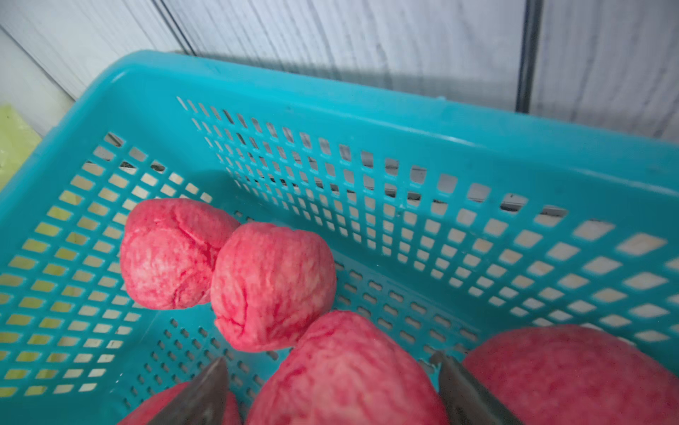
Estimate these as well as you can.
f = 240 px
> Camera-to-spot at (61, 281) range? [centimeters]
The camera is 15.6cm from the spot at (61, 281).
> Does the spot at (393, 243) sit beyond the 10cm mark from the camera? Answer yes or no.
Yes
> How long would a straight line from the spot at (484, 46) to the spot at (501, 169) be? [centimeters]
About 5.9cm.
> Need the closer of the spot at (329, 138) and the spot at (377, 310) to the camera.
That would be the spot at (329, 138).
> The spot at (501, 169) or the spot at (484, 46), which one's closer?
Pretty sure it's the spot at (501, 169).
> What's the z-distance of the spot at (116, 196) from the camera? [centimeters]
I'd estimate 20.0cm.
